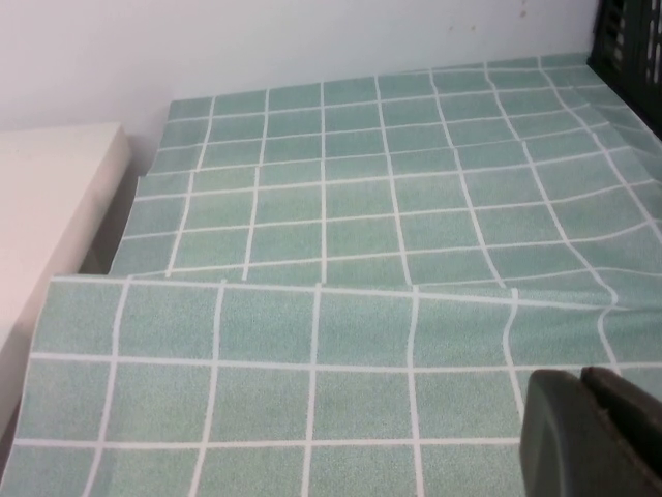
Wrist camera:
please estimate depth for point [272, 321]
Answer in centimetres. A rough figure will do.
From the lens, point [272, 321] is about 31 cm away.

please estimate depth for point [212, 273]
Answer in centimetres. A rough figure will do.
From the lens, point [212, 273] is about 40 cm away.

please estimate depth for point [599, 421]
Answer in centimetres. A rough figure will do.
From the lens, point [599, 421] is about 9 cm away.

